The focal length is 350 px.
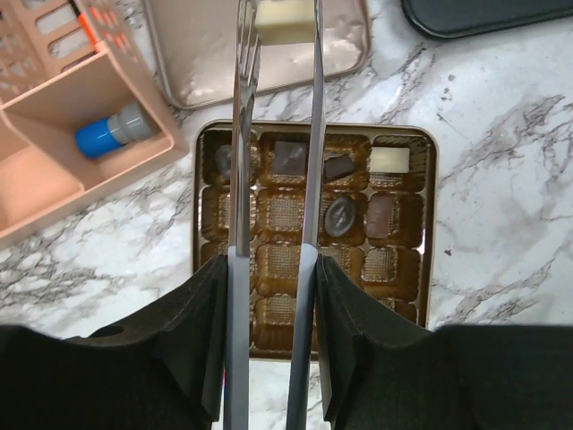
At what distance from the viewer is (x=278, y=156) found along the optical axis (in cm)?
29.8

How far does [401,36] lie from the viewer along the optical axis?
30.9 cm

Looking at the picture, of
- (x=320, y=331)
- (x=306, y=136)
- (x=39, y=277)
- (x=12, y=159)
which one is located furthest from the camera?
(x=39, y=277)

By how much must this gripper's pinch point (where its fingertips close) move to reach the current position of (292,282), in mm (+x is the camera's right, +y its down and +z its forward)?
(9, 39, 171)

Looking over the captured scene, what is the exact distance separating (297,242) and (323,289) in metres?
0.21

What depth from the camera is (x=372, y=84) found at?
0.31 meters

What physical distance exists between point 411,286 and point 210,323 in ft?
0.74

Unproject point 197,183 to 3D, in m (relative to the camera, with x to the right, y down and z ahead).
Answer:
(-0.069, -0.027, 0.264)

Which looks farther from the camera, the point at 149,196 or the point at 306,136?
the point at 149,196

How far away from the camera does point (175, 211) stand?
322mm

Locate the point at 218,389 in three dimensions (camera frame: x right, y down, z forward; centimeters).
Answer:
(-2.3, 5.4, 11.0)

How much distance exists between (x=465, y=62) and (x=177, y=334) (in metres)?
0.34

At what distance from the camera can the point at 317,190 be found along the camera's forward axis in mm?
137

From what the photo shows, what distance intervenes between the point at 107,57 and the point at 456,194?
298mm

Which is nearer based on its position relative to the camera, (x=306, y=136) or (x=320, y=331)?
(x=320, y=331)

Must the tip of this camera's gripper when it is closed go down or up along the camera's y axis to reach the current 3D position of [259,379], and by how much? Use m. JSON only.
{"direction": "down", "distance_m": 0.134}

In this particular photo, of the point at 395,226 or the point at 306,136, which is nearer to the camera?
the point at 306,136

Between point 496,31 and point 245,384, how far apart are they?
13.85 inches

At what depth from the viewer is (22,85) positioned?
10.48 inches

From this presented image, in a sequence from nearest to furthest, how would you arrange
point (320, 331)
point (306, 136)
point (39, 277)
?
point (320, 331) → point (306, 136) → point (39, 277)

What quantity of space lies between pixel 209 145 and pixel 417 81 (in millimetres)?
192

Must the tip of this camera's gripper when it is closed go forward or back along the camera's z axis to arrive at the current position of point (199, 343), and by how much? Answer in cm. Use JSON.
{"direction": "back", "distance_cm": 6.1}

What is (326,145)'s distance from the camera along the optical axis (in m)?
0.29

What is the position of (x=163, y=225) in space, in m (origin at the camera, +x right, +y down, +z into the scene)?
(-0.116, 0.005, 0.323)

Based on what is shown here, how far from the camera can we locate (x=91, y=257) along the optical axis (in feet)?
1.07

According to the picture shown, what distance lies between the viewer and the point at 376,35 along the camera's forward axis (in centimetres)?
30.9

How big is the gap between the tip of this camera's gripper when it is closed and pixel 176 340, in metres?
0.08
